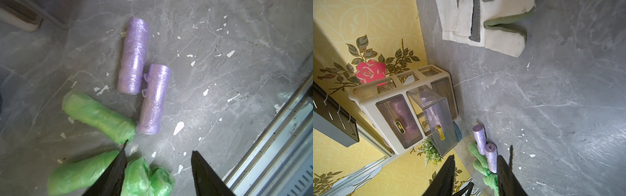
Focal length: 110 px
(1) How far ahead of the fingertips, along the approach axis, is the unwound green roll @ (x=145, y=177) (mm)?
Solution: Around 32 mm.
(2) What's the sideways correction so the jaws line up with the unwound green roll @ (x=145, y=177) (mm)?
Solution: 18 mm left.
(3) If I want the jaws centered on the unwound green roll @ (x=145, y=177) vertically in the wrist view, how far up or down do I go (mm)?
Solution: 91 mm down.
